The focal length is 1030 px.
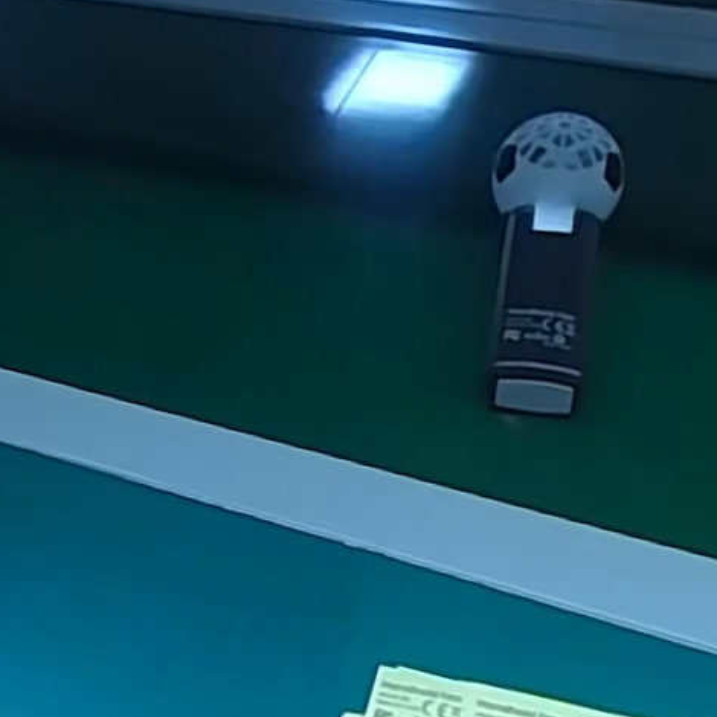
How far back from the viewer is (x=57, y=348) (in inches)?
78.63

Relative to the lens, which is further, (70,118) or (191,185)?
(191,185)

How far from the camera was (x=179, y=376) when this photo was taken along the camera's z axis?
81.91 inches

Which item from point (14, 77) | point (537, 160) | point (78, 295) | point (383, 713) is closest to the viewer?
point (383, 713)

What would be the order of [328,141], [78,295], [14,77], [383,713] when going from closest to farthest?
[383,713], [14,77], [78,295], [328,141]

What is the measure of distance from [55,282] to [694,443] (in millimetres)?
1606

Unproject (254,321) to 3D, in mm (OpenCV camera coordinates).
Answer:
(-223, -80, 2195)

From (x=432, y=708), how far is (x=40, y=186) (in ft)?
5.323

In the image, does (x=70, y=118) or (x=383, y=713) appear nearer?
(x=383, y=713)

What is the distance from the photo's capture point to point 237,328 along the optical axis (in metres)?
2.171

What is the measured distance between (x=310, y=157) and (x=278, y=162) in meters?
0.070

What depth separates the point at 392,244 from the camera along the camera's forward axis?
2234 millimetres

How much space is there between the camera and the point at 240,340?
2180 mm

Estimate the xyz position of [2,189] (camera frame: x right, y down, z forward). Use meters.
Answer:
(-0.612, -0.290, 1.750)

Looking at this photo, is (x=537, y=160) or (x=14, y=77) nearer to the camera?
(x=537, y=160)

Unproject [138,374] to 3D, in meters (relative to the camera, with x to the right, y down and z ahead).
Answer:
(-0.440, 0.032, 2.040)

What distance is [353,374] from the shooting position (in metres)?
2.299

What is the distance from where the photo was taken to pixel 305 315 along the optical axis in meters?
2.247

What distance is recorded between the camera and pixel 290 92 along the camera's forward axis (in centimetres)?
209.0

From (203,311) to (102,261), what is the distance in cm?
25.3

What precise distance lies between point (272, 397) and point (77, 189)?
25.48 inches

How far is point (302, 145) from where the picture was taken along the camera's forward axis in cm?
215.9

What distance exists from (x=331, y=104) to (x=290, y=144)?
0.381 ft
